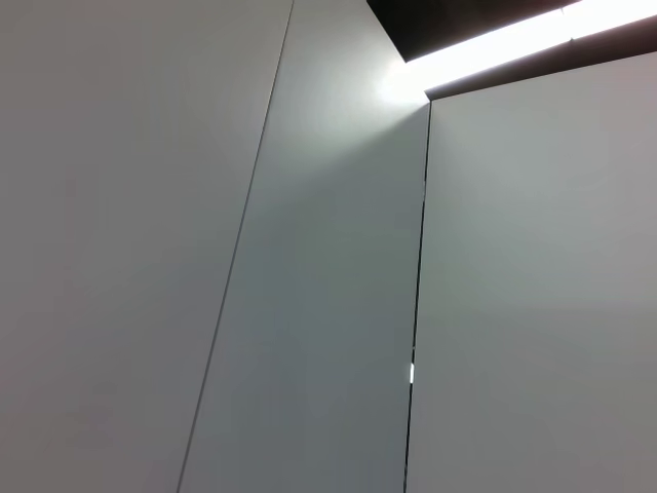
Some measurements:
(1) does the point at (234, 270) sit further than 38 in away from the lens
(Y/N)
Solution: N
(2) Is the bright light strip at (493, 46) nearer to the camera than the point at (543, 133), or the other way round? Answer in a sentence.
Solution: In the depth comparison of the point at (543, 133) and the bright light strip at (493, 46), the closer one is the point at (543, 133).
(3) How far do you reckon the point at (525, 41) is from the point at (581, 184)? Answer in a sentence.
Solution: The point at (525, 41) and the point at (581, 184) sit about 63.5 in from each other.
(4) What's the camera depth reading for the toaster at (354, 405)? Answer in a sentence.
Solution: I can't find the toaster in this picture.
